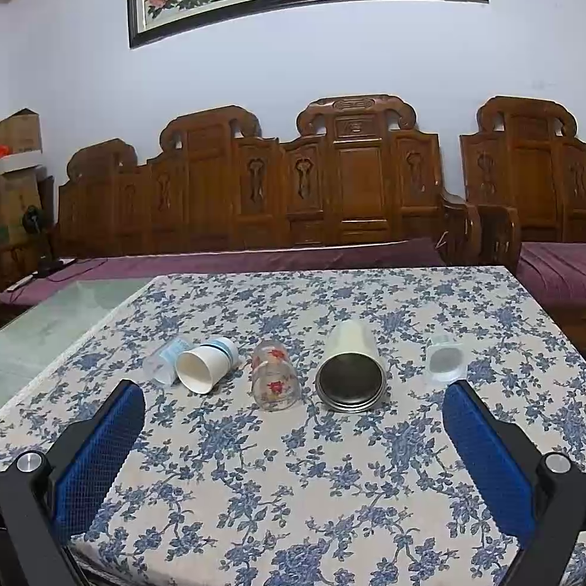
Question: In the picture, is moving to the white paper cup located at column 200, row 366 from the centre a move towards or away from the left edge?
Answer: Towards.

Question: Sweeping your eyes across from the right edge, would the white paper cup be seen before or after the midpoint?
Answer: After.

